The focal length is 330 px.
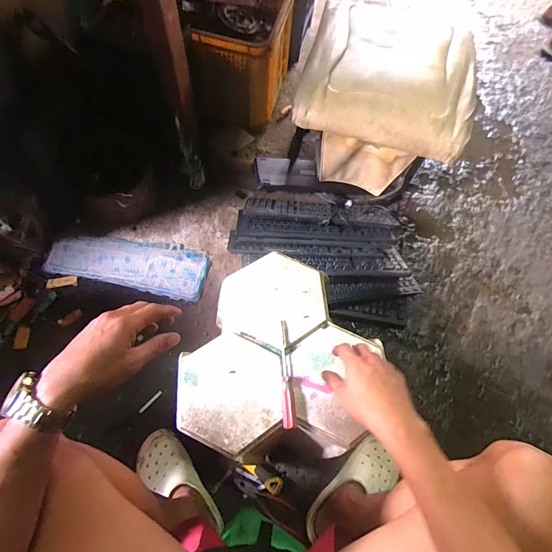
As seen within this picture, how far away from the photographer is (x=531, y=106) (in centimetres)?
125.8

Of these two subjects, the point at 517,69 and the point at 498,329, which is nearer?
the point at 498,329

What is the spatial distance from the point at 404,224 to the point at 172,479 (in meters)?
0.913

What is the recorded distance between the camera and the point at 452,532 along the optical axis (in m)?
0.323

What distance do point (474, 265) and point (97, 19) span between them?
122.8 cm

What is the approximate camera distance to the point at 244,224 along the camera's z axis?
0.893 meters

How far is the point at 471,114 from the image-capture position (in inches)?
29.21

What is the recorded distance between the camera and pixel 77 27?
80.4 centimetres

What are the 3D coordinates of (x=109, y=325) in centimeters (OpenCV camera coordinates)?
(-18.2, 5.4, 36.0)

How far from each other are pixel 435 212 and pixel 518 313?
379 mm

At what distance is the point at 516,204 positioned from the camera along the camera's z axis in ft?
3.532

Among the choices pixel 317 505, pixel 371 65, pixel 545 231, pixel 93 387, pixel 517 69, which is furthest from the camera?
pixel 517 69

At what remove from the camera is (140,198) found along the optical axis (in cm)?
90.2

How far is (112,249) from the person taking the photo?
2.942 ft

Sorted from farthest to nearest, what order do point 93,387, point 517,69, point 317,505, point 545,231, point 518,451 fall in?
point 517,69, point 545,231, point 317,505, point 518,451, point 93,387

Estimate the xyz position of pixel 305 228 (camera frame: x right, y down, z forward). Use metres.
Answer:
(0.083, -0.132, 0.918)

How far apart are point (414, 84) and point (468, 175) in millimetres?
489

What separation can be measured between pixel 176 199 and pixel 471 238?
2.978 feet

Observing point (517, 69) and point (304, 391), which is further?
point (517, 69)

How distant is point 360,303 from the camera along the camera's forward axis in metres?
0.883

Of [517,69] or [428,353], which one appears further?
[517,69]

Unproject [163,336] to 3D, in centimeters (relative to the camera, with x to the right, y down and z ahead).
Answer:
(-13.6, 7.3, 39.9)

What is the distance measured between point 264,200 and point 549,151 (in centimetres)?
104.3
